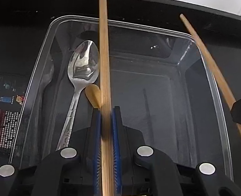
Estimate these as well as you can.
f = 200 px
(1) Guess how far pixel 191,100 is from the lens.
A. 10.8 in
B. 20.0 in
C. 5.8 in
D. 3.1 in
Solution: A. 10.8 in
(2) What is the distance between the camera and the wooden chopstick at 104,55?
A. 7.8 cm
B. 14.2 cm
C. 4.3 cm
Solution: B. 14.2 cm
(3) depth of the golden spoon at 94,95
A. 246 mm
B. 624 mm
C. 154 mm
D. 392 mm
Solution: A. 246 mm
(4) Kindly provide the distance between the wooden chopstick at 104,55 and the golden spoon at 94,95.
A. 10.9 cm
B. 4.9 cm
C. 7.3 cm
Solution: A. 10.9 cm
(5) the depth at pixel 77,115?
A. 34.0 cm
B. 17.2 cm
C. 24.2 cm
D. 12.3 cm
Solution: C. 24.2 cm
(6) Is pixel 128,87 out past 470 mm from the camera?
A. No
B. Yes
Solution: A. No
